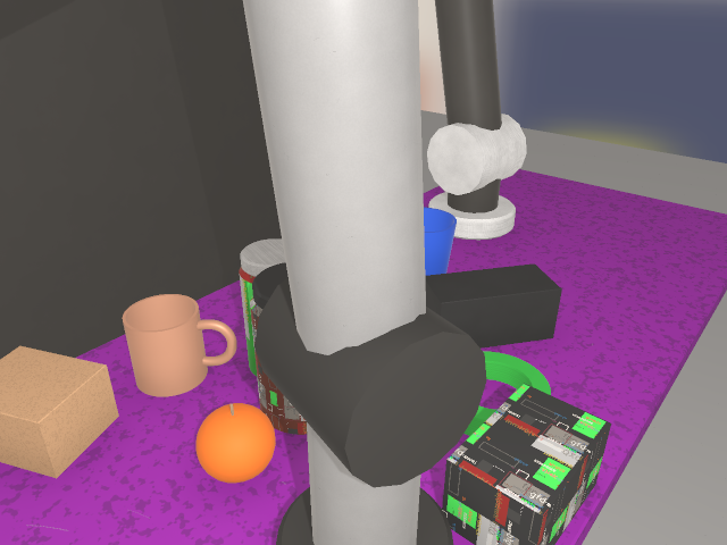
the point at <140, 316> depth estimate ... 62.0 cm.
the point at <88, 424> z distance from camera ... 53.4 cm.
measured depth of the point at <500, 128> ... 91.0 cm.
